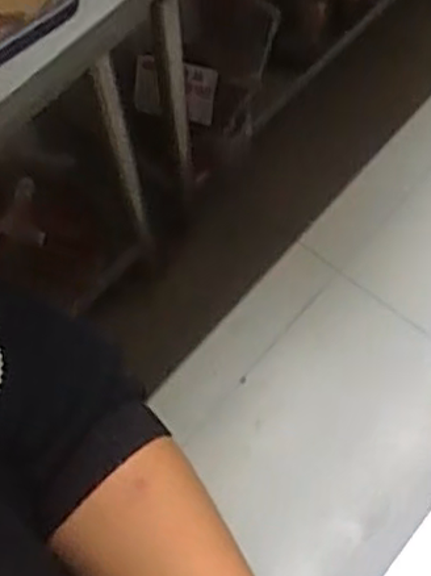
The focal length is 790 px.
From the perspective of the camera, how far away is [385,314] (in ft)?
5.351

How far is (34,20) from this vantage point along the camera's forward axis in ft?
3.220

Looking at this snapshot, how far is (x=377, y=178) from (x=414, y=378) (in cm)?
52.3

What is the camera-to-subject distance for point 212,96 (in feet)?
5.169

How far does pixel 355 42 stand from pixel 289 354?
634mm

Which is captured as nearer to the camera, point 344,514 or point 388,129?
point 344,514

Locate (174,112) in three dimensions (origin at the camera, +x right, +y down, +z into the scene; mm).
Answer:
(-79, -342, 1556)

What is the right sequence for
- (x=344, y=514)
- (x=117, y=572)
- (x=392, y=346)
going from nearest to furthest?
(x=117, y=572), (x=344, y=514), (x=392, y=346)

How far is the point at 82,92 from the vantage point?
5.129 ft

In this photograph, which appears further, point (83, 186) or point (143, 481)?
point (83, 186)

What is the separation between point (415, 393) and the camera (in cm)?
153.7

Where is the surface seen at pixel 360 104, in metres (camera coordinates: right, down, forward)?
(0.287, -0.360, 1.552)

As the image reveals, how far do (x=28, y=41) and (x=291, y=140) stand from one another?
74.0 centimetres

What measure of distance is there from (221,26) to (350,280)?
1.895 feet

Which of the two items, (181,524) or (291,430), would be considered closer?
(181,524)

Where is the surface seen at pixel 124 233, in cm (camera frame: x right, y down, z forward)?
(-17.8, -10.6, 156.5)

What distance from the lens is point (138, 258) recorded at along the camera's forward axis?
1.560 m

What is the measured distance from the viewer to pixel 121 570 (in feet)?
1.252

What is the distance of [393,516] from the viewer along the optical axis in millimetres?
1426

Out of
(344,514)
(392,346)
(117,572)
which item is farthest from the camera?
(392,346)

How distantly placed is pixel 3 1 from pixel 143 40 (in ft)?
1.994

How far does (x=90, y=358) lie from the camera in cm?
146.1

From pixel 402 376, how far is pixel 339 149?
47.7 cm
